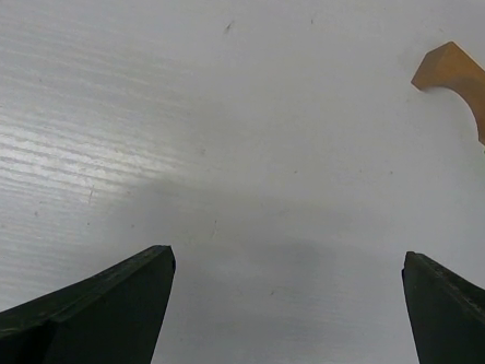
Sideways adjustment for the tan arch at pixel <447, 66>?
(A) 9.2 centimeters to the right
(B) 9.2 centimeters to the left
A

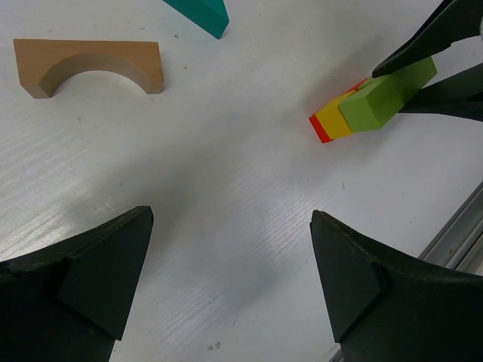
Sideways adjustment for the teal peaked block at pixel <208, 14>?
1.8 centimeters to the left.

